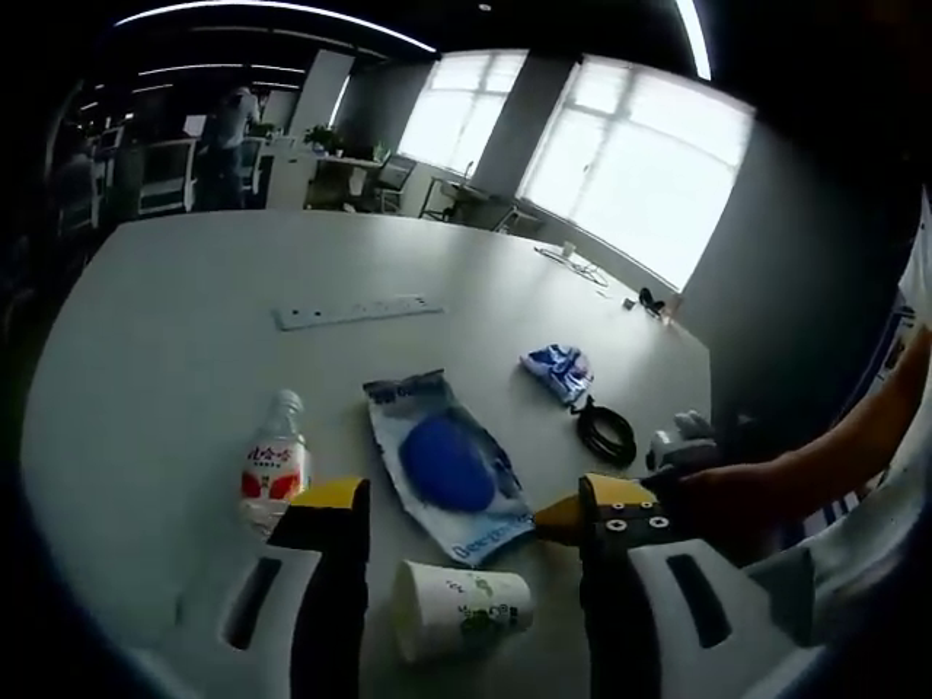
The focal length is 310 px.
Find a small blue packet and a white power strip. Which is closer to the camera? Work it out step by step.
Small blue packet: pixel (561, 367), depth ≈ 48.2 cm
White power strip: pixel (293, 316), depth ≈ 37.4 cm
Comparison: 37.4 < 48.2
Answer: white power strip
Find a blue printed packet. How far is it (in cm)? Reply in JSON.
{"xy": [474, 524], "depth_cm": 23.3}
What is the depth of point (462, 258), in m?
0.855
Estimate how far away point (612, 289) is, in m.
1.445
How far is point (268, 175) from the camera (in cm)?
203.3
